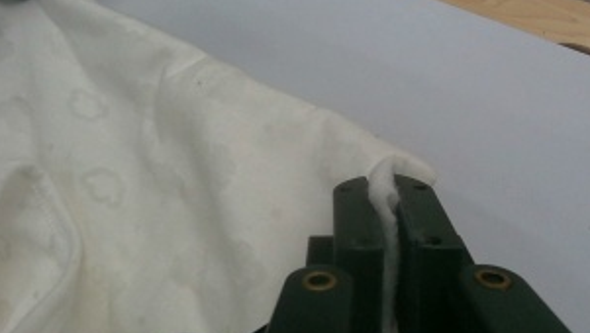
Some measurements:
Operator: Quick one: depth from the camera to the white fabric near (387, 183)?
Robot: 10.5 centimetres or so.
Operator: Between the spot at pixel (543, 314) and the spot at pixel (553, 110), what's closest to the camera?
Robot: The closer one is the spot at pixel (543, 314).
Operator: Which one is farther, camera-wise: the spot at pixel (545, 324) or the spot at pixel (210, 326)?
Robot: The spot at pixel (210, 326), I'd say.
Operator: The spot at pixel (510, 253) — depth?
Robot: Looks like 17.7 centimetres.
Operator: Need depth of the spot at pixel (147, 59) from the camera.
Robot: Maybe 19.3 centimetres.
